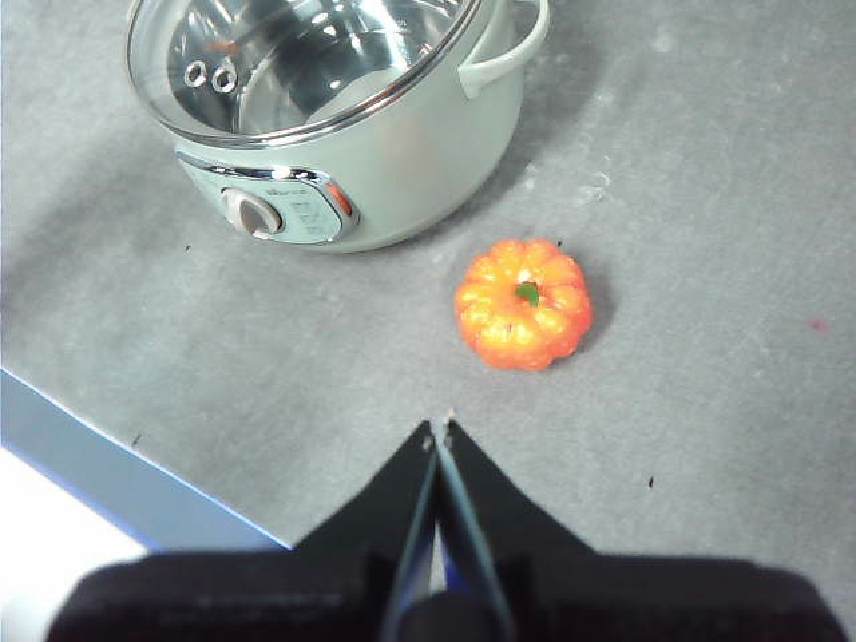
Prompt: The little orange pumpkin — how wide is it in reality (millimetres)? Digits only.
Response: 79

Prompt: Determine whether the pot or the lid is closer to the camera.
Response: pot

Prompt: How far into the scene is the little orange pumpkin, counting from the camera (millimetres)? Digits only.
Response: 349

